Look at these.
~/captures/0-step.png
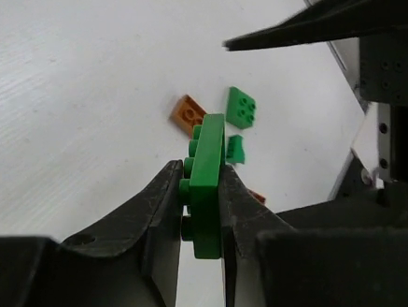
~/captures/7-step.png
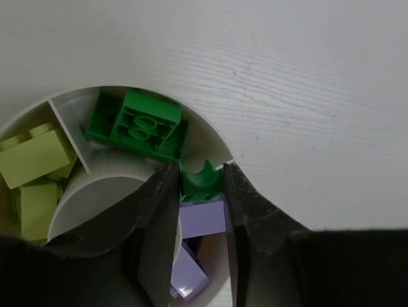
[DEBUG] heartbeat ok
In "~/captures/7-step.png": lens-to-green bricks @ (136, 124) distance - 206 mm.
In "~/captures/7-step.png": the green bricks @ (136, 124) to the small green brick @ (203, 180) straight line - 79 mm.
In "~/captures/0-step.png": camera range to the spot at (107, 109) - 345 mm.
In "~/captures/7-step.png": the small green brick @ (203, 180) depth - 141 mm.
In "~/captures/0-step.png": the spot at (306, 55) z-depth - 597 mm.
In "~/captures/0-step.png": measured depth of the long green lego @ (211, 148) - 145 mm.
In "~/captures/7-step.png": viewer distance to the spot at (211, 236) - 235 mm.
